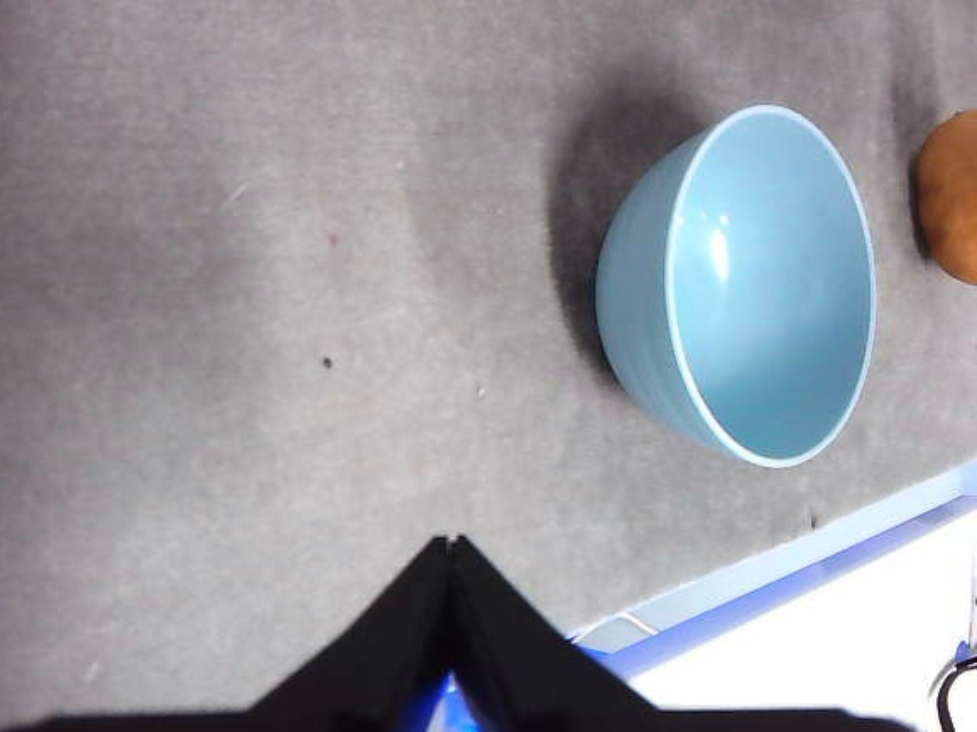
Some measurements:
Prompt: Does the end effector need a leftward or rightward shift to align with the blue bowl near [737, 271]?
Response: right

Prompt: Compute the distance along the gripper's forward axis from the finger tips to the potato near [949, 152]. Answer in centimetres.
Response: 32.0 centimetres

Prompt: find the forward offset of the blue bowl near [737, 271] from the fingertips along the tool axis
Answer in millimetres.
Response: 217 millimetres

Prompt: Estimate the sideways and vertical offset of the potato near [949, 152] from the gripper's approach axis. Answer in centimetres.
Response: right by 26.2 centimetres, then up by 5.5 centimetres

